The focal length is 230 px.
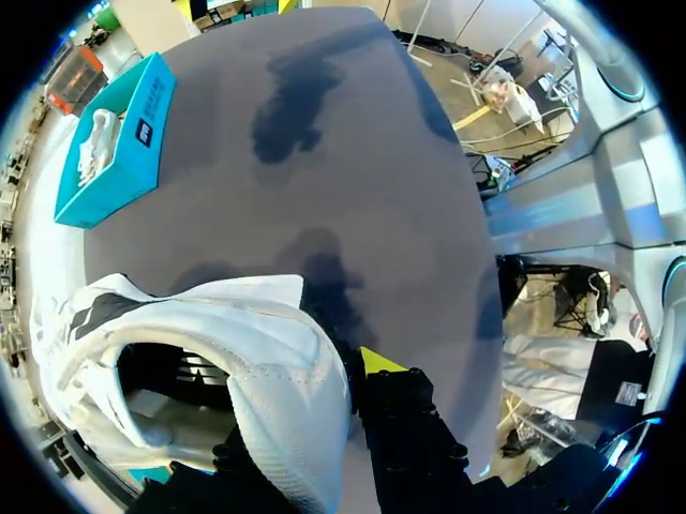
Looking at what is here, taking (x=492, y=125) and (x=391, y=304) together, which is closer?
(x=391, y=304)

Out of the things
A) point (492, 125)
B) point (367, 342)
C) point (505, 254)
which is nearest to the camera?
point (367, 342)

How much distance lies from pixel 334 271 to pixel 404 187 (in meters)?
0.192

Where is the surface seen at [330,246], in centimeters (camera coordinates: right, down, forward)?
(-1.7, -2.5, 36.1)

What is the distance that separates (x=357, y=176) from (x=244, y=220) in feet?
0.672

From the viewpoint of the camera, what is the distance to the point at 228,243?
0.345 meters

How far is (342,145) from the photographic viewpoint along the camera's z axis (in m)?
0.371

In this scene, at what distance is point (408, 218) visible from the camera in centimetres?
37.6

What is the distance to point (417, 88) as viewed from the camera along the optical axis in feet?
1.302

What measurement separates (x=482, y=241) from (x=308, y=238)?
0.337 meters

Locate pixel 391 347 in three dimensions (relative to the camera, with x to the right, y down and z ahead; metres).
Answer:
(0.086, 0.146, 0.363)

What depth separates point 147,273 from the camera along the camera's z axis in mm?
324

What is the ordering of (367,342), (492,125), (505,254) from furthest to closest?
(492,125) → (505,254) → (367,342)

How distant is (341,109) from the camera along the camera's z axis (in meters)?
0.375

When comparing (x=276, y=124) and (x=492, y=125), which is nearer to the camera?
(x=276, y=124)

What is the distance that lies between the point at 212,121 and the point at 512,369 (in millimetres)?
1618

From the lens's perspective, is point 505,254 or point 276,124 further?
point 505,254

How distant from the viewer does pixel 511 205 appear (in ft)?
1.893

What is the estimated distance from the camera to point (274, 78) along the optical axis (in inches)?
14.39

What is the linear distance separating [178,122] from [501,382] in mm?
965

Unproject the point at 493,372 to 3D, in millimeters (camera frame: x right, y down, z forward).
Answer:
(344, 248, 382)

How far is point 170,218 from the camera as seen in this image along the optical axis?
334 millimetres

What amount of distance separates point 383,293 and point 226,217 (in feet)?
0.962
